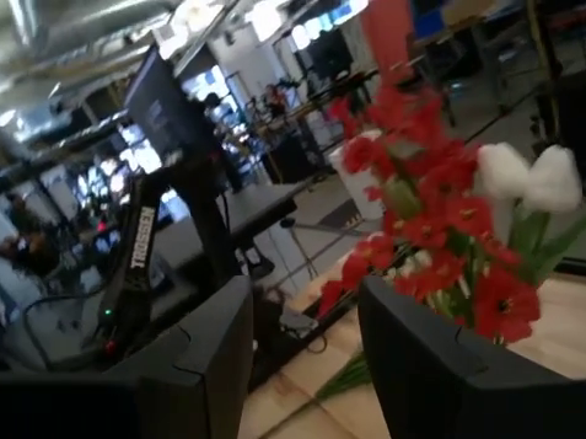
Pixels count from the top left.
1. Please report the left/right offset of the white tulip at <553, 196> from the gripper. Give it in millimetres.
It comes to 176mm right.
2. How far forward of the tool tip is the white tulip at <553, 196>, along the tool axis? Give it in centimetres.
I'd say 15.6cm.
